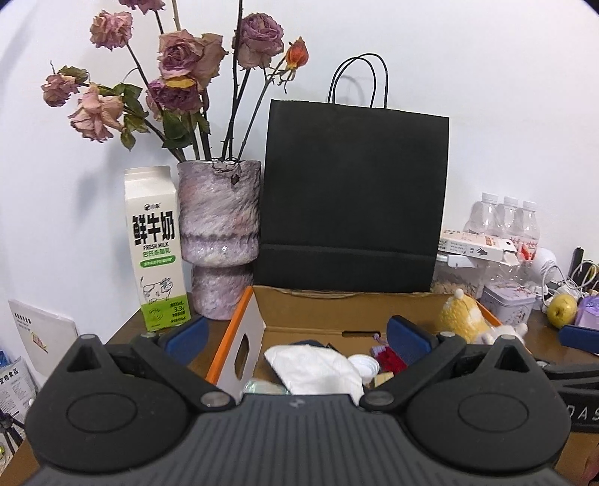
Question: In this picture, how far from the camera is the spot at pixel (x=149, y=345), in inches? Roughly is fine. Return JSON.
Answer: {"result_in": 3}

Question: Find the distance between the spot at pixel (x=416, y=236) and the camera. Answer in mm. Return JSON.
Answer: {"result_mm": 363}

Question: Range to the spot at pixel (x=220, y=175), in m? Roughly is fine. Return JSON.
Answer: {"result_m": 0.34}

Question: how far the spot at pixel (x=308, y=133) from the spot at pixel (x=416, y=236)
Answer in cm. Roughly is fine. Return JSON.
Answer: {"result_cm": 20}

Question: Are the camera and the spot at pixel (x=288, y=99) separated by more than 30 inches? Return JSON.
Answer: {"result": false}

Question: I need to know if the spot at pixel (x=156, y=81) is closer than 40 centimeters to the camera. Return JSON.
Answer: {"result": true}

